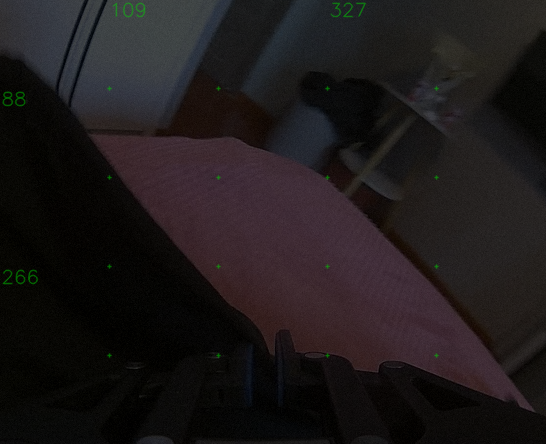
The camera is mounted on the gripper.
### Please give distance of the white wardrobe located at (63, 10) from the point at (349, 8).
About 1.75 metres

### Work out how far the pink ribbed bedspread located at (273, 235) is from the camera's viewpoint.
About 0.48 metres

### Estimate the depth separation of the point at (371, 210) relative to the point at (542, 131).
About 0.53 metres

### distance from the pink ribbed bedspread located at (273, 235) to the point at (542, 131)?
About 1.62 metres

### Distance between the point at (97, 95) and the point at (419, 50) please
About 1.65 metres

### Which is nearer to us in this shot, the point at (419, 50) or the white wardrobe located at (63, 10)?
The white wardrobe located at (63, 10)

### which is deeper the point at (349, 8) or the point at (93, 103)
The point at (349, 8)

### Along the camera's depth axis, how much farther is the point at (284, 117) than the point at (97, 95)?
About 0.78 metres

